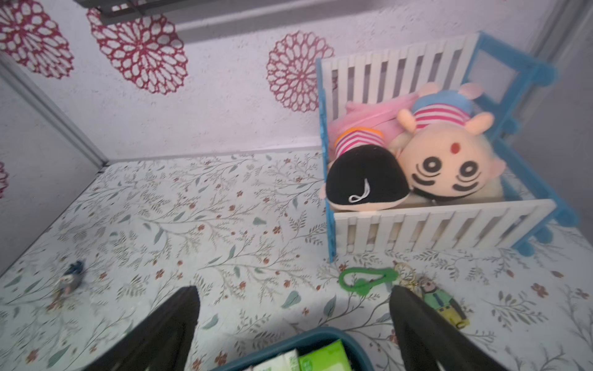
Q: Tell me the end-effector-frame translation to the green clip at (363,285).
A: right by 0.107 m / down by 0.192 m / forward by 0.161 m
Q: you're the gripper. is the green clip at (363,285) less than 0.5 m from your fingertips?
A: yes
